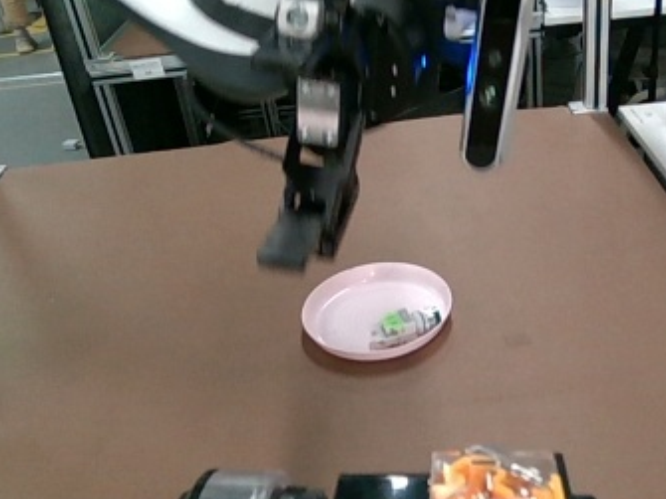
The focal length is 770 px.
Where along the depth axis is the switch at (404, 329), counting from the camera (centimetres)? 91.1 cm or so.
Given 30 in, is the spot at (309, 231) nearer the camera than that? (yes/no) yes
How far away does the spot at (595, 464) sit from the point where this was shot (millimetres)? Around 706 mm.
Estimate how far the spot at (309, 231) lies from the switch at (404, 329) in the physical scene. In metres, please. Roughly 0.502 m in a straight line.
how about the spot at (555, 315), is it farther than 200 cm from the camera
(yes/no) no
